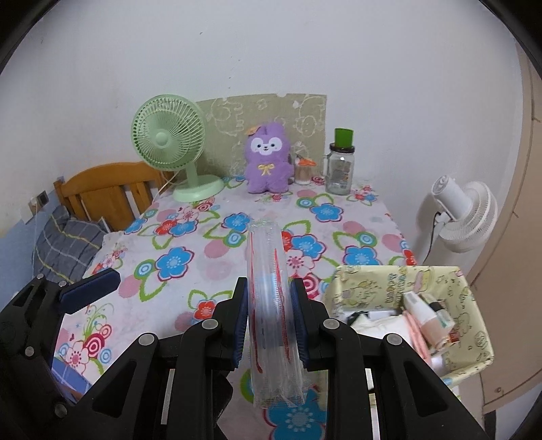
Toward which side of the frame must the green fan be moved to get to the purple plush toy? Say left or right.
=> right
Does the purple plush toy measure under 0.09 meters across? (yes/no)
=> No.
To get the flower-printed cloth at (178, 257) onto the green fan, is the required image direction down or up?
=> up
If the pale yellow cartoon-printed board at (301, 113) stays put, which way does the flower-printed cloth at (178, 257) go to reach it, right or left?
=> right
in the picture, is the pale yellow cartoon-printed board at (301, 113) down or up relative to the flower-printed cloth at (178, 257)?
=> up
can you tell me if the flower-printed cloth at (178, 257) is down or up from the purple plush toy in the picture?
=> down
